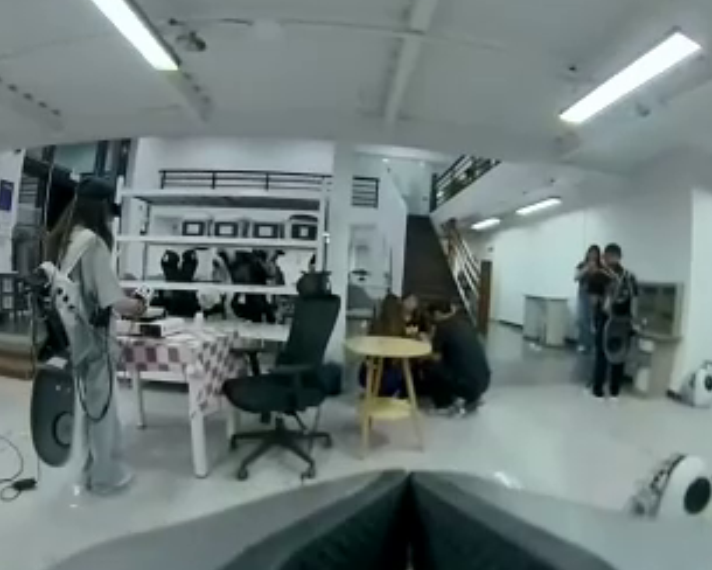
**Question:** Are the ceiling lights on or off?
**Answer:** On

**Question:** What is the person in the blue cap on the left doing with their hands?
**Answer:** The cap is dark, not blue; they're holding a white object.

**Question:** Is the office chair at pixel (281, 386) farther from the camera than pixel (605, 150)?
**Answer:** Nope

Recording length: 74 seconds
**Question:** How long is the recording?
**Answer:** The recording is 74 seconds long.

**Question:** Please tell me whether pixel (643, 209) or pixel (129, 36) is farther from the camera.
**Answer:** Pixel (643, 209)

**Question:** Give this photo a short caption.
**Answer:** People in a bright indoor workspace

